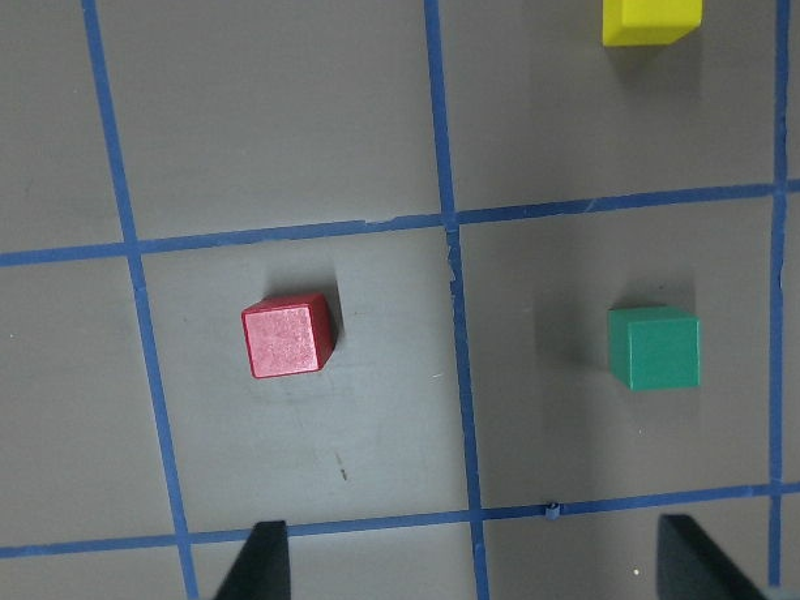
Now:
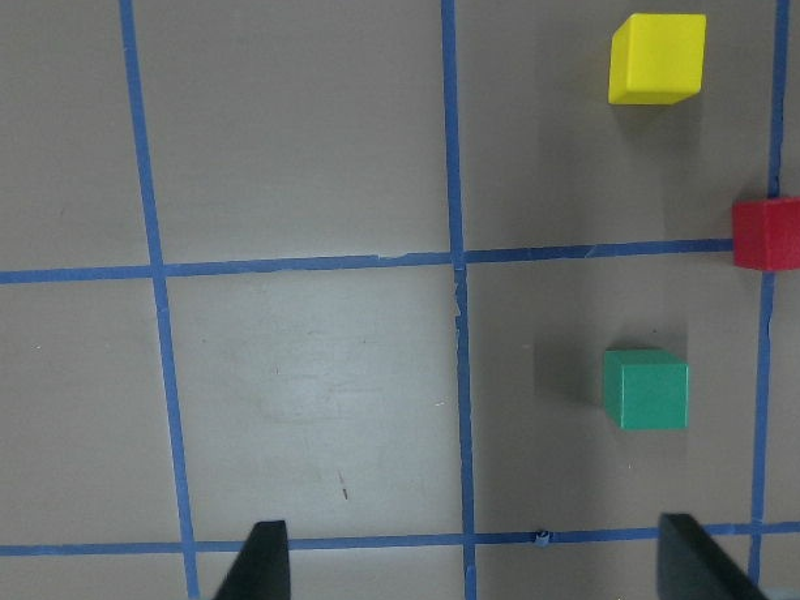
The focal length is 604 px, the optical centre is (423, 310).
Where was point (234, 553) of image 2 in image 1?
[231, 547]
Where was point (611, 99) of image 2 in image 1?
[605, 40]
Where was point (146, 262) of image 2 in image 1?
[119, 239]
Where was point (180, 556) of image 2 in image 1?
[175, 549]
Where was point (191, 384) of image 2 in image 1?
[174, 367]
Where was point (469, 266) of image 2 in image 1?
[462, 228]
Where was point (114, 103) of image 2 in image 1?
[74, 70]
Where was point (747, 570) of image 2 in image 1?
[766, 533]
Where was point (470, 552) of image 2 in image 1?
[478, 529]
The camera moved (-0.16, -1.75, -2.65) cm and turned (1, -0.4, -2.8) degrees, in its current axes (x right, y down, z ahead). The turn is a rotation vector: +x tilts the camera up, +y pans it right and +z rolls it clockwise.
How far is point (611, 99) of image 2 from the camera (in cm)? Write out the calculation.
Match in image 1: (605, 40)
Lens distortion: small
Without the rotation = (605, 40) rotated by (-1, 0.4, 2.8) degrees = (621, 61)
Parallax in y = 61 − 99 = -38 px
Pixels from centre = 61 − 310 = -249 px
Depth = (focal length × move down − pixels from centre × move ahead) ÷ parallax = (604 × (-1.75) − (-249) × (-2.65)) ÷ (-38) = (-1057 − 659.85) ÷ (-38) = -1716.85 ÷ (-38) = 45.2 cm
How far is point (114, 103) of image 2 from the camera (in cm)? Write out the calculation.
Match in image 1: (74, 70)
Lens distortion: small
Without the rotation = (74, 70) rotated by (-1, 0.4, 2.8) degrees = (94, 67)
Parallax in y = 67 − 103 = -36 px
Pixels from centre = 67 − 310 = -243 px
Depth = (focal length × move down − pixels from centre × move ahead) ÷ parallax = (604 × (-1.75) − (-243) × (-2.65)) ÷ (-36) = (-1057 − 643.95) ÷ (-36) = -1700.95 ÷ (-36) = 47.2 cm
